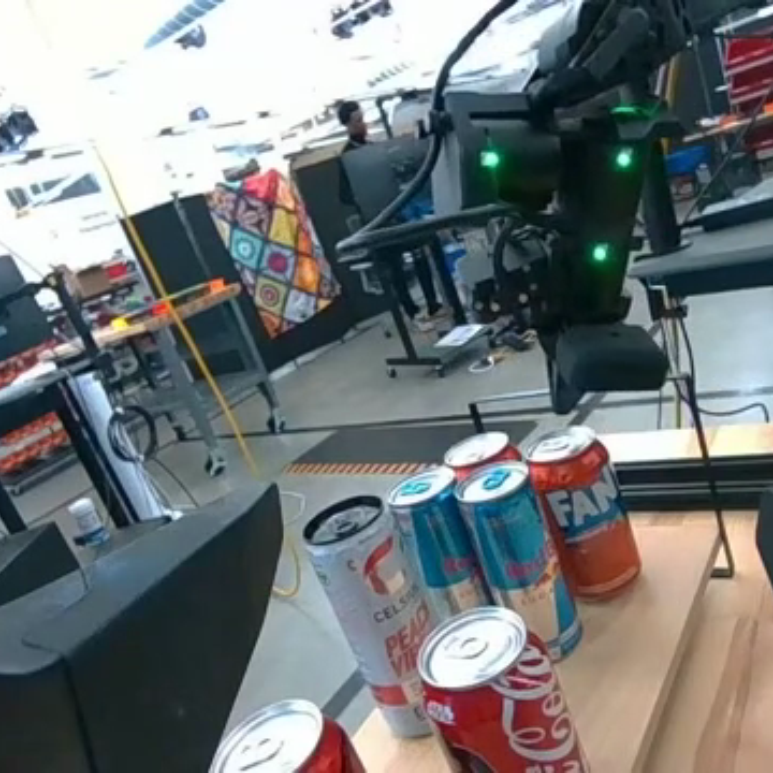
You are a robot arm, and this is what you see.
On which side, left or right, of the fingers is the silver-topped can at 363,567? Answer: Left.
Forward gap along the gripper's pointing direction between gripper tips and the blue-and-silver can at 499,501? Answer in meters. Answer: About 0.299 meters.
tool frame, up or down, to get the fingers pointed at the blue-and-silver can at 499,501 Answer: Down.
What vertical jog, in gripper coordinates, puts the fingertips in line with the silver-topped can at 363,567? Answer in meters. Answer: Down by 0.184 meters.
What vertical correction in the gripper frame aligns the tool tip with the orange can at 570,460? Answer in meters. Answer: Down by 0.160 meters.
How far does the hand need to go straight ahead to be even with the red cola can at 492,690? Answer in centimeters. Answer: About 14.6 centimeters.
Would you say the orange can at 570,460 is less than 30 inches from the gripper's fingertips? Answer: Yes.
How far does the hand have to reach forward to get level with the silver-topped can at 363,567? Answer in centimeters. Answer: About 25.8 centimeters.
